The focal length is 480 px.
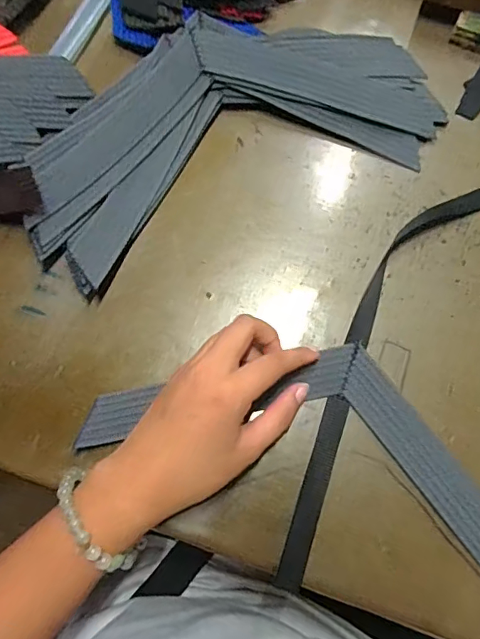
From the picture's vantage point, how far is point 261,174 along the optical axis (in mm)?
376

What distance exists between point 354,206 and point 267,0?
195 mm

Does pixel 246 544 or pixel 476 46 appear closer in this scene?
pixel 246 544

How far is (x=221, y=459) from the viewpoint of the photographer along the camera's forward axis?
28.0 cm

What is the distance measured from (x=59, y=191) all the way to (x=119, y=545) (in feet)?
0.799

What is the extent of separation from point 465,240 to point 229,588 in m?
0.338

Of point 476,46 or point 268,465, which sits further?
point 476,46

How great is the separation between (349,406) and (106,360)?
17.0 centimetres

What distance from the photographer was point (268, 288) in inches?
13.72

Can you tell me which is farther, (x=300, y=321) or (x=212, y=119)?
(x=212, y=119)

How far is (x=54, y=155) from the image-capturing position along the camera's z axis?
365 mm

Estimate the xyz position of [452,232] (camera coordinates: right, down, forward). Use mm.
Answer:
(161, -66, 360)

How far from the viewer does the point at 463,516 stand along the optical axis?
309 mm

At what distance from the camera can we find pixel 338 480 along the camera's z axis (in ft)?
1.041

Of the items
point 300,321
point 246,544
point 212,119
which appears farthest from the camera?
point 212,119

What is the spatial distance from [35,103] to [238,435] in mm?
287

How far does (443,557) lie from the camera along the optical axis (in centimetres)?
30.3

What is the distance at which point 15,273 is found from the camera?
356mm

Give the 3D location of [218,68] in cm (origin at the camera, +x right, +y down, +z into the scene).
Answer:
(-1.7, -19.6, 37.5)

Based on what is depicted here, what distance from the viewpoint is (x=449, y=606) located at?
297 millimetres

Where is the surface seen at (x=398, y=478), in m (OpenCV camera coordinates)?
(0.104, 0.104, 0.317)

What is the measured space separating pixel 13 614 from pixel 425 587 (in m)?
0.241

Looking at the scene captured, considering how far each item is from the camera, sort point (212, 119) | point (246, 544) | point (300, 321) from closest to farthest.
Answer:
point (246, 544) < point (300, 321) < point (212, 119)
